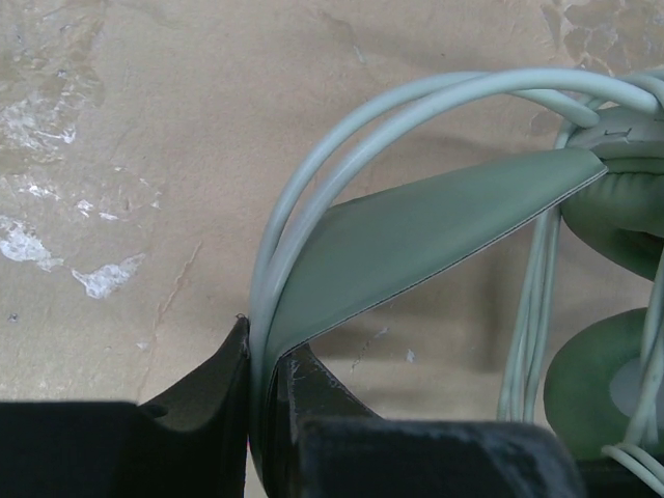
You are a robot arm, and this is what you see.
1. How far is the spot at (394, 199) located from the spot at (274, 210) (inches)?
1.5
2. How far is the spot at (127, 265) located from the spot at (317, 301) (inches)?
4.7
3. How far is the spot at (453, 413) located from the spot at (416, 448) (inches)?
9.4
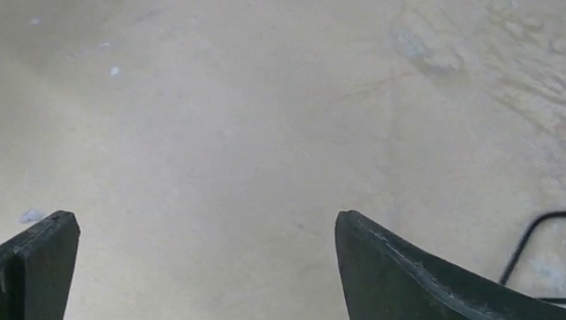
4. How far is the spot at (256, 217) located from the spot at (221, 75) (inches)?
3.7
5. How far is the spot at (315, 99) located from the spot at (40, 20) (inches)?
7.6
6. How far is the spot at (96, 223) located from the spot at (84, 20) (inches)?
5.5
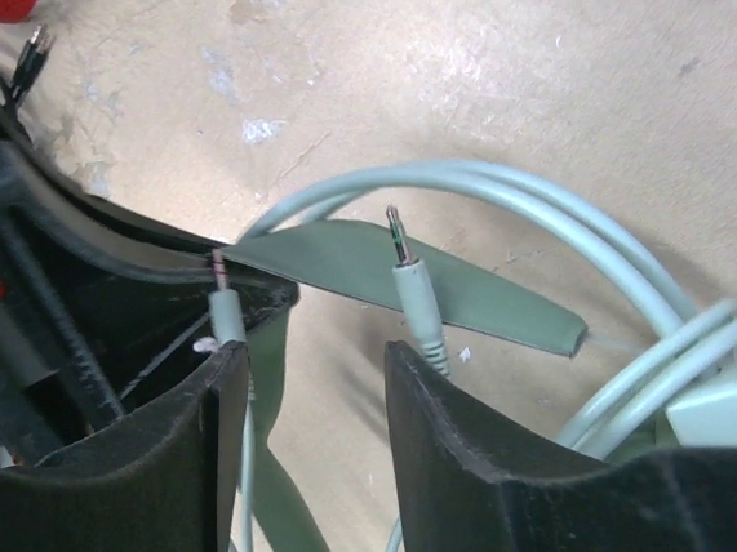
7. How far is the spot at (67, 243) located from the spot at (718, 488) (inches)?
4.9
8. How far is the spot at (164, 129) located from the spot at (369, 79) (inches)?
5.4
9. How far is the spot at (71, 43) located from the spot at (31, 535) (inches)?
15.7
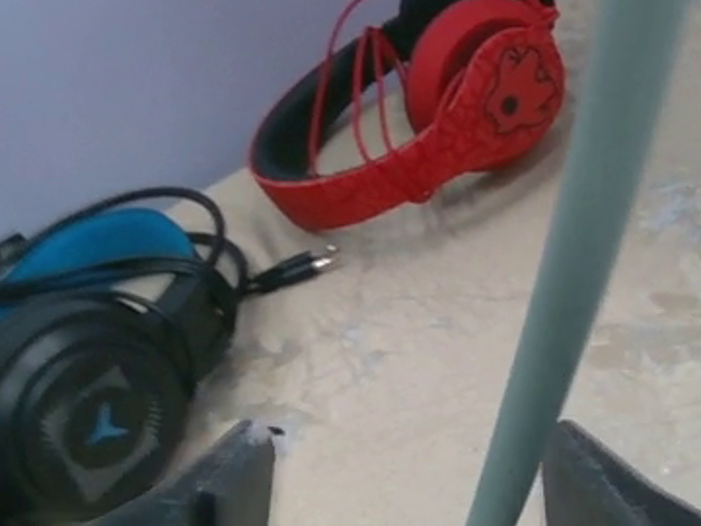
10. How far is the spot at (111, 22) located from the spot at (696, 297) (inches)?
15.4
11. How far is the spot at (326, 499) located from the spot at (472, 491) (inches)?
2.6
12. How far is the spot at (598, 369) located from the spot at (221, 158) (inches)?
14.0
